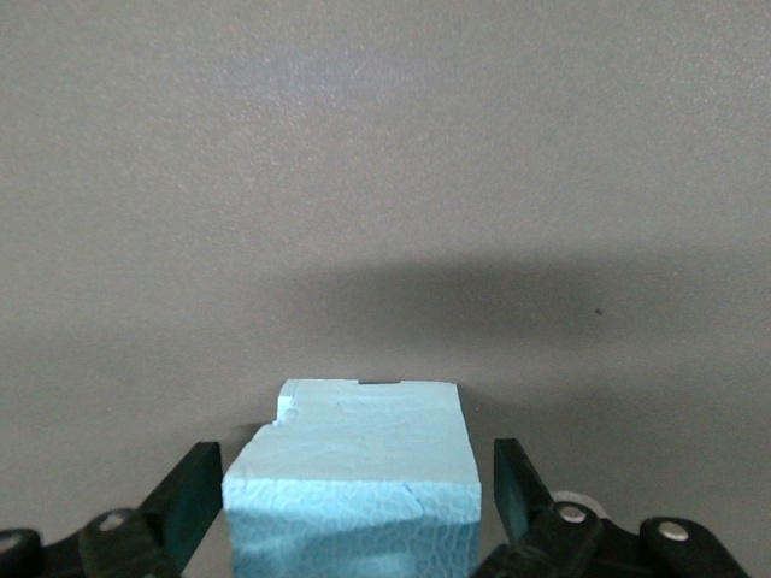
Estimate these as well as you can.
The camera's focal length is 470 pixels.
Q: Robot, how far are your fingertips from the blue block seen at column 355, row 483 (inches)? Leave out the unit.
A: 2.5
